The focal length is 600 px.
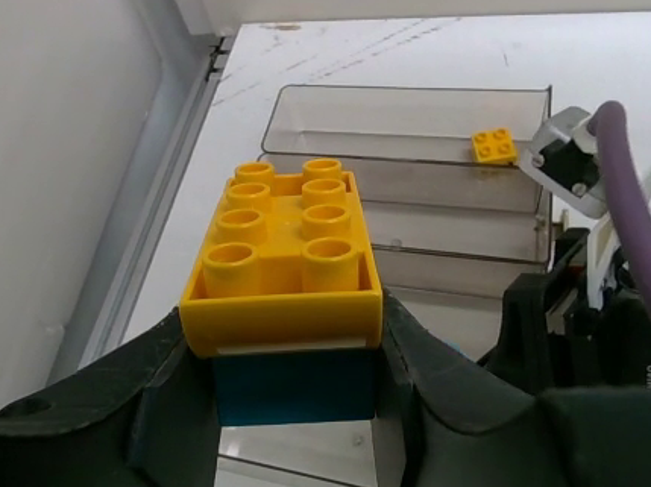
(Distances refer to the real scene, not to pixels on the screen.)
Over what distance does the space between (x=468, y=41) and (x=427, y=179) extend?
17.8cm

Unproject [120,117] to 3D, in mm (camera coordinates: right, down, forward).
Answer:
(-225, -139, 646)

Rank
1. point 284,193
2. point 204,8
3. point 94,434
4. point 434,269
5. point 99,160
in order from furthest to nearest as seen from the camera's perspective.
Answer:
point 204,8 > point 99,160 > point 434,269 > point 284,193 > point 94,434

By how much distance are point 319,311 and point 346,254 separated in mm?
11

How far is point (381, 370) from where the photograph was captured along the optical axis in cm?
10.1

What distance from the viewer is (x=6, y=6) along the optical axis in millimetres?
462

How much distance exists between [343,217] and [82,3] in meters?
0.56

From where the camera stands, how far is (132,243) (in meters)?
0.56

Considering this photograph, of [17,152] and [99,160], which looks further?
[99,160]

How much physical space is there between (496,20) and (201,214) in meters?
0.36

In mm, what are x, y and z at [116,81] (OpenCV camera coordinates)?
(-227, -176, 634)

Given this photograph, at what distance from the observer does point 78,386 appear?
8.4 cm

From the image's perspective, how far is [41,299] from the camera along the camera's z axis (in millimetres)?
529

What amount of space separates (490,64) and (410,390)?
0.55 meters

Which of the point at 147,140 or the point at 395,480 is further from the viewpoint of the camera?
the point at 147,140

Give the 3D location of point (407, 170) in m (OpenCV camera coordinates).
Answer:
(0.072, -0.064, 0.523)

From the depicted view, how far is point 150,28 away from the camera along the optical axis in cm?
69.7

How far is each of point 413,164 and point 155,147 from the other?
31.4cm

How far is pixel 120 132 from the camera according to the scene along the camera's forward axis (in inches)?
25.47

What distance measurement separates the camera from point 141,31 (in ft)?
2.23

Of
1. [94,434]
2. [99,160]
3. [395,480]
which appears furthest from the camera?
[99,160]

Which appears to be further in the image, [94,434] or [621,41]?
[621,41]

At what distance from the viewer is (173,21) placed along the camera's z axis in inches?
27.93
